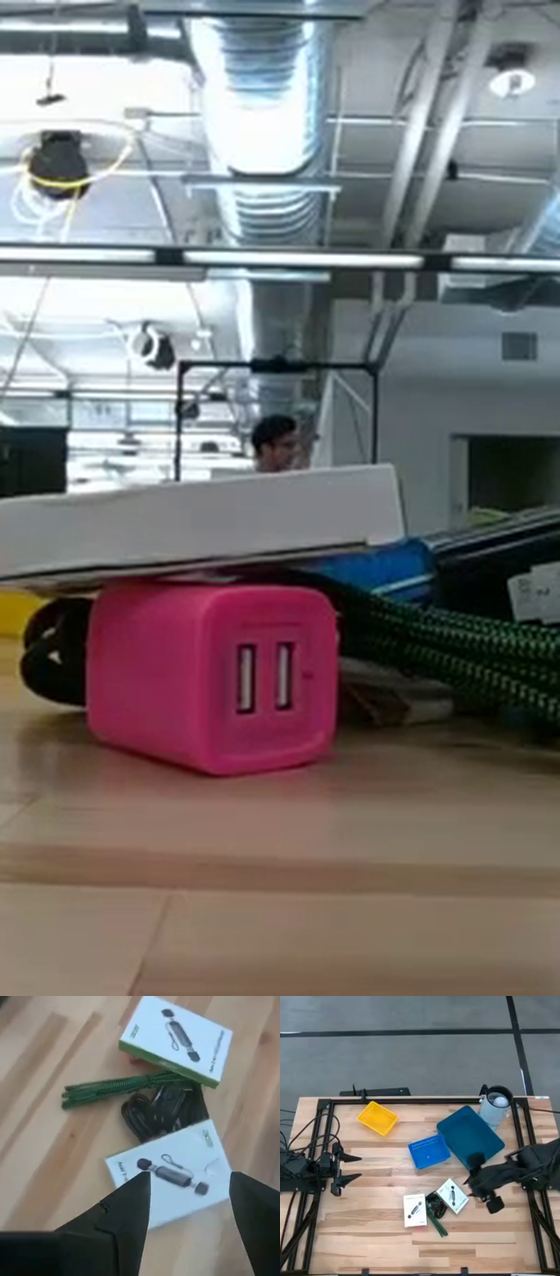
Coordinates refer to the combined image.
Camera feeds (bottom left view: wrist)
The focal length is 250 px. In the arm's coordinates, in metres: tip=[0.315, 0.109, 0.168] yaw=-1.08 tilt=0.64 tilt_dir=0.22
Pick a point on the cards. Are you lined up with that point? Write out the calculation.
Cards: at (170, 1174)
Going straight down, the gripper lands at: (144, 1194)
Offset right in the image ≈ 0.020 m
Offset up in the image ≈ 0.019 m
Image right, in the arm's axes = (cos(yaw), sin(yaw)) = (cos(-1.08), sin(-1.08)) = (0.471, -0.882)
Image up, in the arm's axes = (-sin(yaw), cos(yaw)) = (0.882, 0.471)
Move = offset right × image right + offset up × image up = 0.020 × (0.471, -0.882) + 0.019 × (0.882, 0.471) = (0.026, -0.009) m
Target = tip + move = (0.315, 0.109) + (0.026, -0.009) = (0.341, 0.100) m
Length of the move = √(0.026² + (-0.009)²) = 0.028 m
Lined up (within 0.02 m)? 0.028 ≥ 0.02, so no
